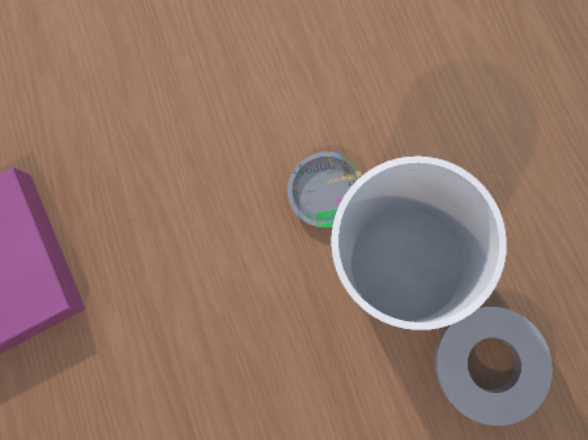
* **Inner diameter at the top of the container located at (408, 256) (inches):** 2.9 inches
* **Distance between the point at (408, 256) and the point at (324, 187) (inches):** 2.9 inches
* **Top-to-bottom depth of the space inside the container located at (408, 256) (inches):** 4.5 inches
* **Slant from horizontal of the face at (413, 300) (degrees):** 0°
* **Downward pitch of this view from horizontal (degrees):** 78°
